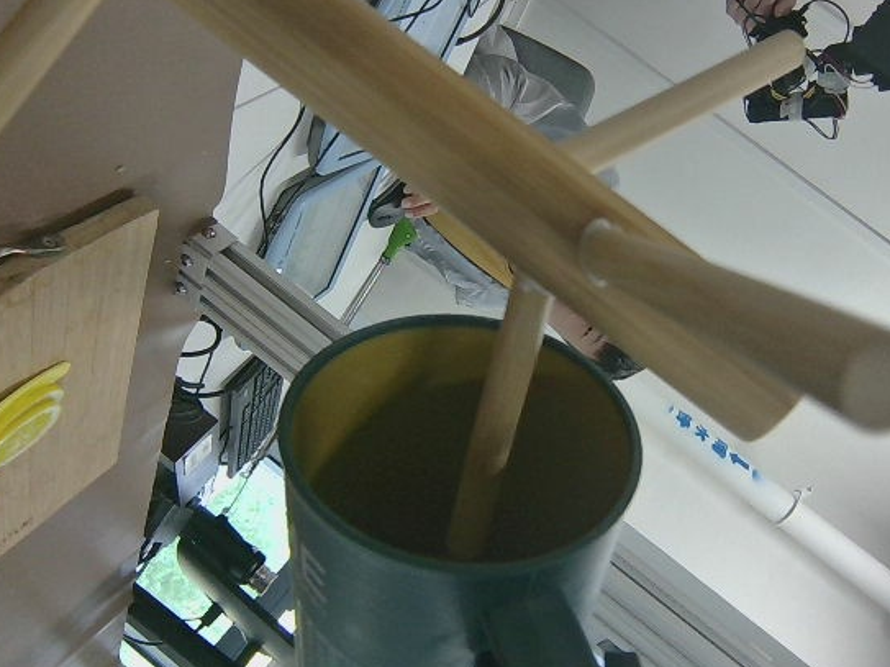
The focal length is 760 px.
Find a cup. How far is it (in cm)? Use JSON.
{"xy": [377, 413], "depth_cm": 20.0}
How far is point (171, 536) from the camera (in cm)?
129.8
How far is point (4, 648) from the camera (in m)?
0.792
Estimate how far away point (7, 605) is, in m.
0.725
